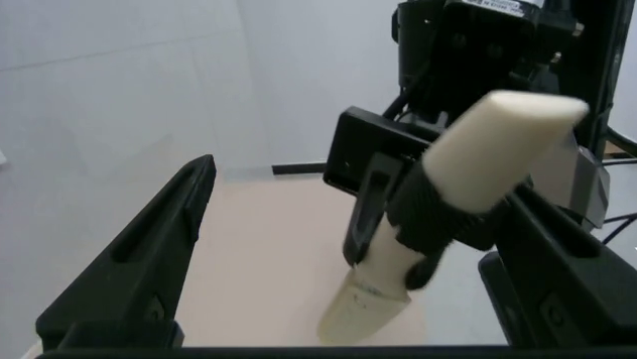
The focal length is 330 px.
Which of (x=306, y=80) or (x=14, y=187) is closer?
(x=14, y=187)

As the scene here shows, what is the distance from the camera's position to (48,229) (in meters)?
0.516

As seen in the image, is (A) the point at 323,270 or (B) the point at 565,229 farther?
(A) the point at 323,270

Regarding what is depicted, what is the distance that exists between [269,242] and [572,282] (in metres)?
0.658

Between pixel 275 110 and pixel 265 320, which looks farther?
pixel 275 110

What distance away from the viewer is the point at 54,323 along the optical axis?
0.063 metres

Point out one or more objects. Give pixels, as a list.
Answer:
- handle [471,169]

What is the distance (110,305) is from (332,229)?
0.662 metres

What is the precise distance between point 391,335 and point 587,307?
1.400 feet

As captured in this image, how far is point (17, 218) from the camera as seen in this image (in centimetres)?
47.4

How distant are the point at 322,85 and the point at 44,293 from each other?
114.6 centimetres

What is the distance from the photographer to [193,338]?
49.1cm

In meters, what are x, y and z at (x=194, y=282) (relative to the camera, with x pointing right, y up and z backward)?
(-0.233, -0.193, -0.609)

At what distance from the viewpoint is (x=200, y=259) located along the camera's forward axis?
0.672 metres

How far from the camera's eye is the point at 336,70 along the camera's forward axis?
1.367m

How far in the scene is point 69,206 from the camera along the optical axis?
55.2 cm

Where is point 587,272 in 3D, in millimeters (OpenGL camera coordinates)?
(63, -22, -77)

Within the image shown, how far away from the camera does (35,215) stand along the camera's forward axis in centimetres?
49.8
